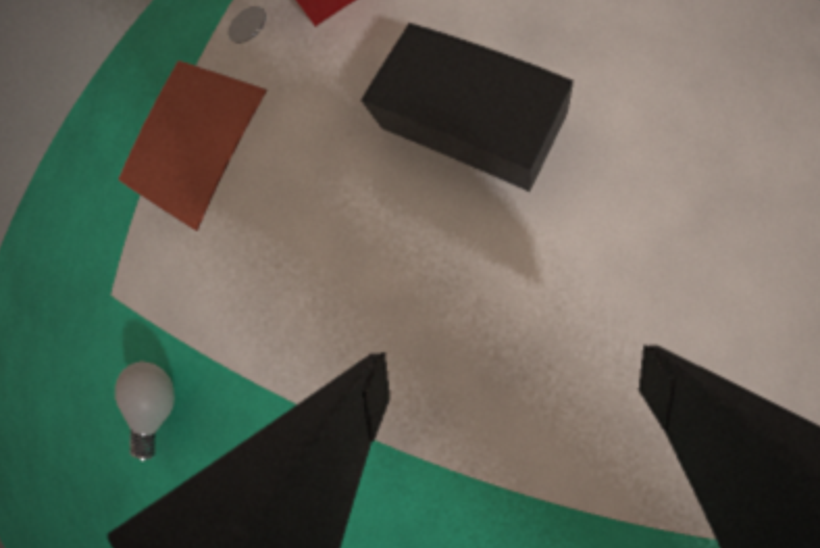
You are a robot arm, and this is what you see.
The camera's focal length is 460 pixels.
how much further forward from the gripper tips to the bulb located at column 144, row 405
23 mm
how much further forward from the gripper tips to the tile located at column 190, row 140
87 mm
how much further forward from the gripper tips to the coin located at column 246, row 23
107 mm
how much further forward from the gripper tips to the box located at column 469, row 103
45 mm
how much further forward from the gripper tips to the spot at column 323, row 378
45 mm
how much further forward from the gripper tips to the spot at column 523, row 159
36 mm
